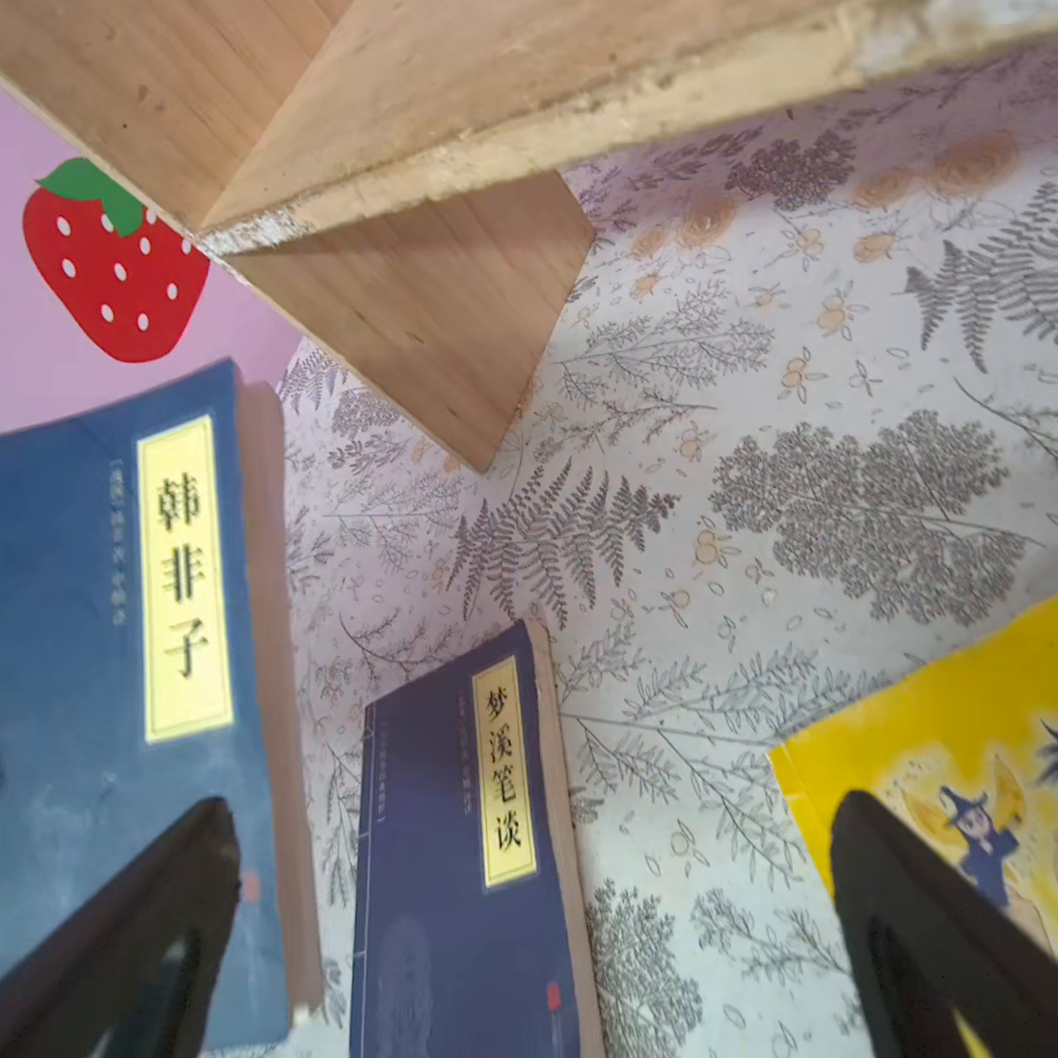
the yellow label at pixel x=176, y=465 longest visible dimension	9 centimeters
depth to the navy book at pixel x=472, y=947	28 centimeters
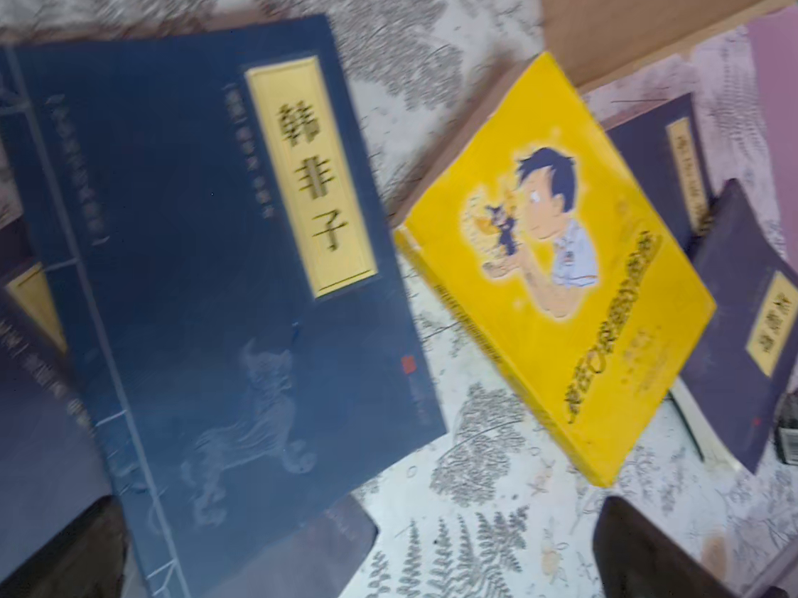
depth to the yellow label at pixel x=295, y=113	20 centimeters
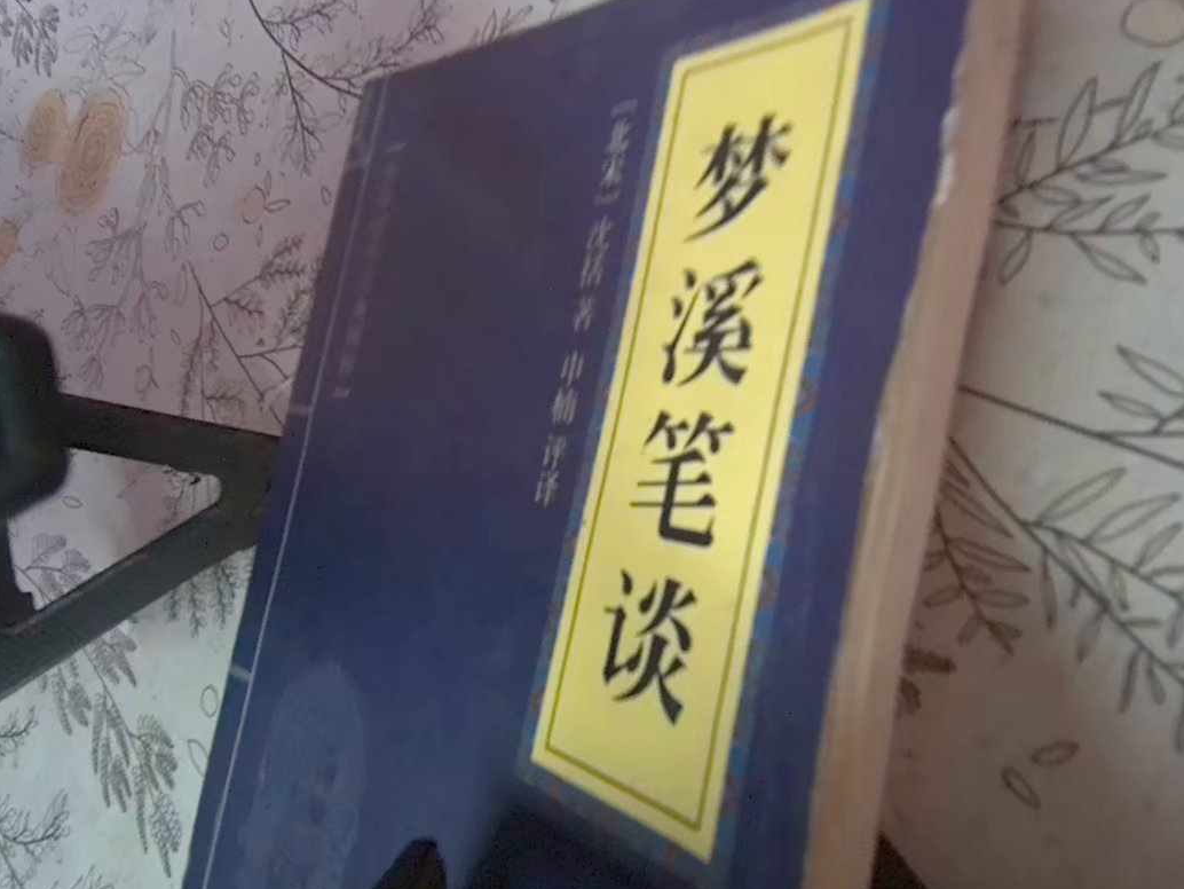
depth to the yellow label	9 centimeters
